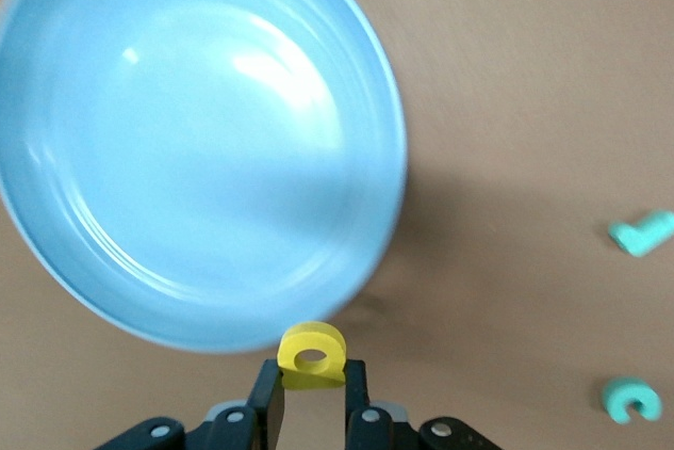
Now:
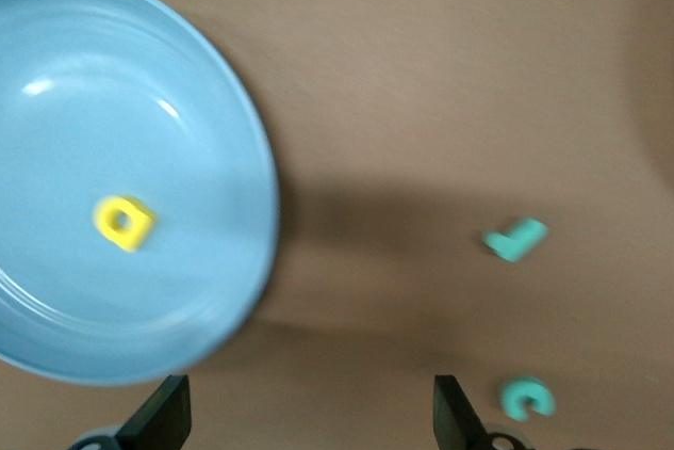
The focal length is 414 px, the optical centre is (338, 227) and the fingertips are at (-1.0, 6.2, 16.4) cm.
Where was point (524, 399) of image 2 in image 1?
[629, 402]
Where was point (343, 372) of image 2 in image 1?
[439, 359]
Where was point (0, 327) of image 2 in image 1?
[100, 287]
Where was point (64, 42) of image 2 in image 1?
out of view
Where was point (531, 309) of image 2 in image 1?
[651, 309]
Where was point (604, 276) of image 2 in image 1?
out of view
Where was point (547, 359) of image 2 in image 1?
[660, 363]
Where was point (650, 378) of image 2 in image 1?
out of view
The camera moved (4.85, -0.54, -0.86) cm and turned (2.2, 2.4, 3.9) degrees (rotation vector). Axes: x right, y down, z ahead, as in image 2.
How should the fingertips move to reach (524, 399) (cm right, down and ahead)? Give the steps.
Same point in image 1: (629, 402)
Lens distortion: small
Corrected for the turn = (629, 402) rotated by (-2.2, -2.4, -3.9) degrees = (620, 396)
Disparity in x = 620 - 524 = 96 px
Pixels from centre = 620 - 338 = 282 px
Depth = (focal length * move right - pixels from centre * move ahead) / disparity = (414 * 4.85 - 282 * (-0.86)) / 96 = (2007.9 - (-242.52)) / 96 = 2250.42 / 96 = 23.4 cm
Right of the camera = (x - centre x) * depth / focal length = (524 - 338) * 23.4 / 414 = 10.5 cm
Down from the camera = (y - centre y) * depth / focal length = (399 - 227) * 23.4 / 414 = 9.7 cm
From the fingertips = (right, down, depth) - fingertips = (10.5, 9.7, 23.4) - (-1.0, 6.2, 16.4) = (11.5, 3.5, 7.0) cm
Would the fingertips close on that exact spot? no
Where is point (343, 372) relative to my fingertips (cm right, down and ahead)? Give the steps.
Same point in image 1: (439, 359)
Lens distortion: small
Corrected for the turn = (439, 359) rotated by (-2.2, -2.4, -3.9) degrees = (431, 369)
Disparity in x = 431 - 343 = 88 px
Pixels from centre = 431 - 338 = 93 px
Depth = (focal length * move right - pixels from centre * move ahead) / disparity = (414 * 4.85 - 93 * (-0.86)) / 88 = (2007.9 - (-79.98)) / 88 = 2087.88 / 88 = 23.7 cm
Right of the camera = (x - centre x) * depth / focal length = (343 - 338) * 23.7 / 414 = 0.3 cm
Down from the camera = (y - centre y) * depth / focal length = (372 - 227) * 23.7 / 414 = 8.3 cm
From the fingertips = (right, down, depth) - fingertips = (0.3, 8.3, 23.7) - (-1.0, 6.2, 16.4) = (1.3, 2.1, 7.3) cm
Would the fingertips close on that exact spot? no
